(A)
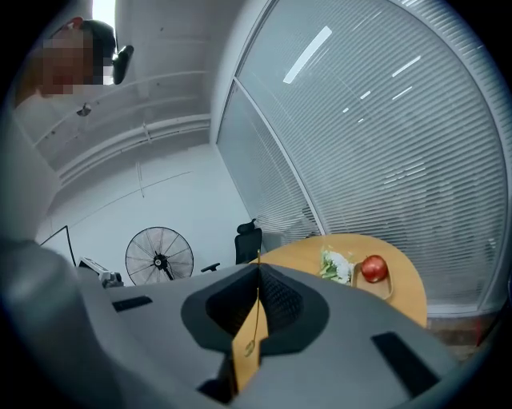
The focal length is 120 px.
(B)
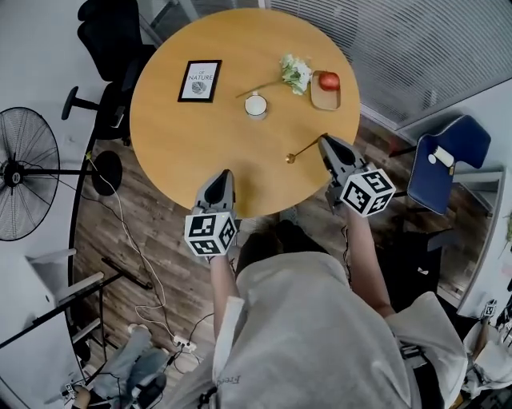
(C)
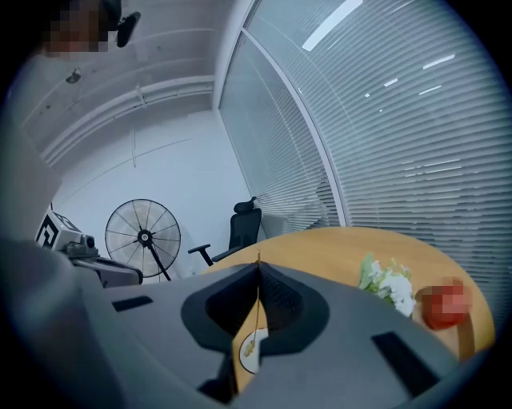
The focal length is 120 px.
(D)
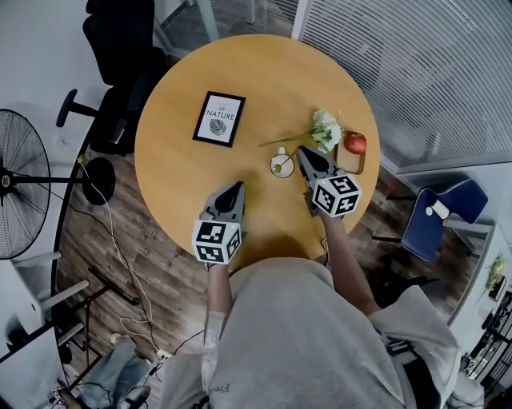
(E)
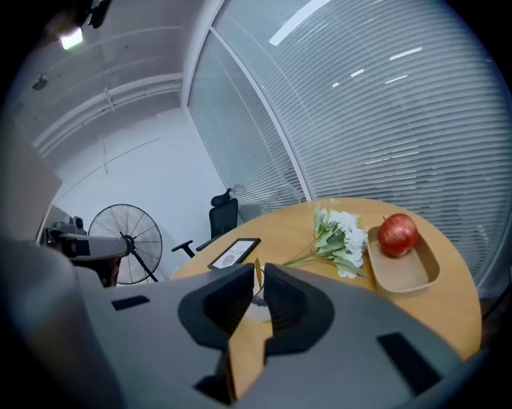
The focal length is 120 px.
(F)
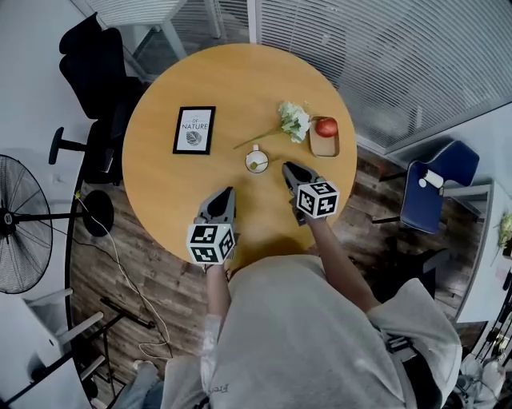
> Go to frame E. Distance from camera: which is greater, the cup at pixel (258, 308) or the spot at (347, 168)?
The spot at (347, 168)
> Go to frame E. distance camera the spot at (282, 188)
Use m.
About 0.83 m
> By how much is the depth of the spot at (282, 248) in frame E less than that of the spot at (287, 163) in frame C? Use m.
0.40 m
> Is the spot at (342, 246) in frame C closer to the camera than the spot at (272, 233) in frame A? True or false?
True
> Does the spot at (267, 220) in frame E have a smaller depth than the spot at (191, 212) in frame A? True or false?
True
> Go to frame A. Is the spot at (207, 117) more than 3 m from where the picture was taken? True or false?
False
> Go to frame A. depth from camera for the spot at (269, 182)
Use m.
About 1.12 m
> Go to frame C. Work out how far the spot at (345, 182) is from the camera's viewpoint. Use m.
About 0.48 m
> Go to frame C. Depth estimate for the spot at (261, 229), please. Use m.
About 1.54 m
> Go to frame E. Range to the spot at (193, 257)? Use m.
About 0.61 m
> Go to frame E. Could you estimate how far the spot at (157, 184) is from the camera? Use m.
About 1.22 m
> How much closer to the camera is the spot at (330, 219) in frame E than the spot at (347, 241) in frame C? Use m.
0.17 m
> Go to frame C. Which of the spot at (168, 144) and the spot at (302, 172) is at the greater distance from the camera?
The spot at (168, 144)
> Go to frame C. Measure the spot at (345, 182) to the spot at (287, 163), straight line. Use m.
About 0.40 m
